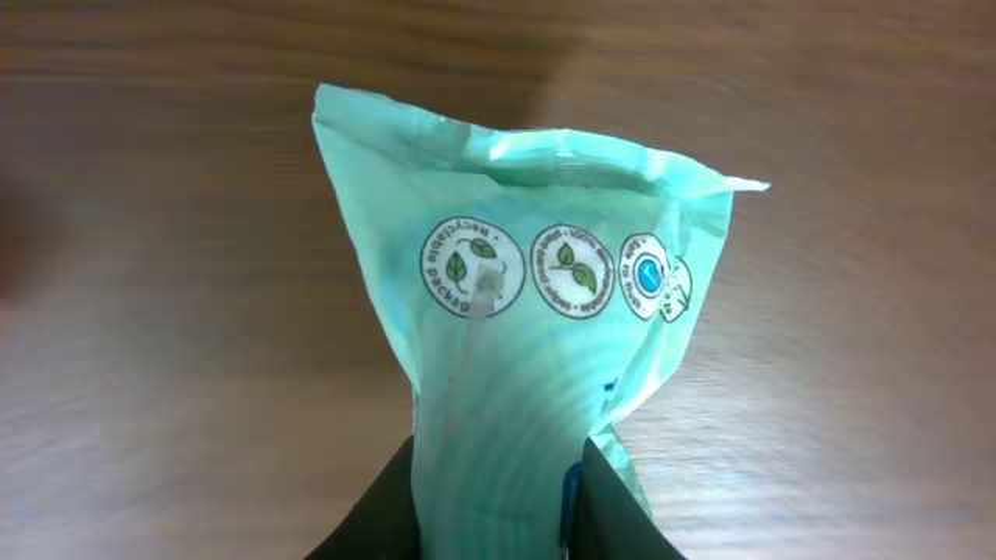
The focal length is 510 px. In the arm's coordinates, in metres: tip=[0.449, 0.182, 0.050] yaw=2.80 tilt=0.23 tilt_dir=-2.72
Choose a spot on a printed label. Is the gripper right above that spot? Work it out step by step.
Printed label: at (469, 243)
Spot straight below the gripper: (492, 463)
Offset right in the image ≈ -0.003 m
Offset up in the image ≈ 0.042 m
Image right, in the arm's axes = (cos(yaw), sin(yaw)) = (cos(2.80), sin(2.80)) = (-0.942, 0.335)
Image up, in the arm's axes = (-sin(yaw), cos(yaw)) = (-0.335, -0.942)
Move = offset right × image right + offset up × image up = -0.003 × (-0.942, 0.335) + 0.042 × (-0.335, -0.942) = (-0.011, -0.041) m
Goal = tip + move = (0.449, 0.182) + (-0.011, -0.041) = (0.438, 0.141) m
Length of the move = √((-0.011)² + (-0.041)²) = 0.042 m
Lined up (within 0.02 m)? 0.042 ≥ 0.02, so no
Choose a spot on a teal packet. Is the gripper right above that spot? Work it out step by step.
Teal packet: at (537, 235)
Spot straight below the gripper: (492, 463)
Offset right in the image ≈ 0.008 m
Offset up in the image ≈ 0.042 m
Image right, in the arm's axes = (cos(yaw), sin(yaw)) = (cos(2.80), sin(2.80)) = (-0.942, 0.335)
Image up, in the arm's axes = (-sin(yaw), cos(yaw)) = (-0.335, -0.942)
Move = offset right × image right + offset up × image up = 0.008 × (-0.942, 0.335) + 0.042 × (-0.335, -0.942) = (-0.022, -0.037) m
Goal = tip + move = (0.449, 0.182) + (-0.022, -0.037) = (0.427, 0.145) m
Length of the move = √((-0.022)² + (-0.037)²) = 0.043 m
Lined up (within 0.02 m)? 0.043 ≥ 0.02, so no
